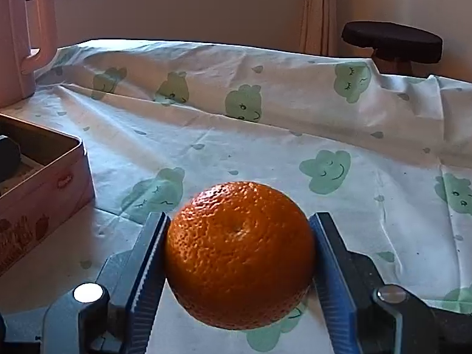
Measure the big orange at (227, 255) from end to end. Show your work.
Real span ~ 4.2 cm
Edge pixels: (164, 255), (314, 255)
Apparent span = 314 - 164 = 150 px
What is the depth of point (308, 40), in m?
2.382
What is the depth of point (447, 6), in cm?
204.2
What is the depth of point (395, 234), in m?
0.245
